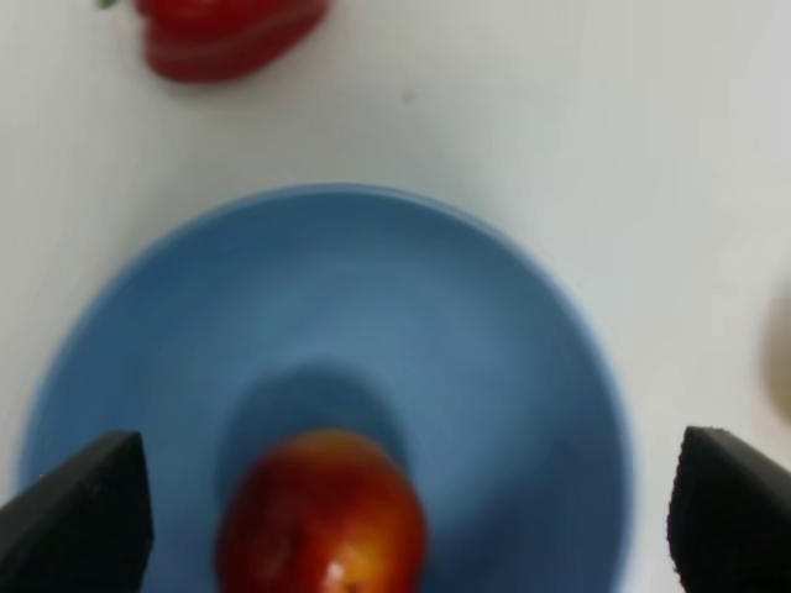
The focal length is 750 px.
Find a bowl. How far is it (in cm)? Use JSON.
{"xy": [520, 332], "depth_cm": 28.1}
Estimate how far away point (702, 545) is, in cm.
10.6
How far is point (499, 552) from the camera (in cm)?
28.7
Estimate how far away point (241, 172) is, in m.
0.345
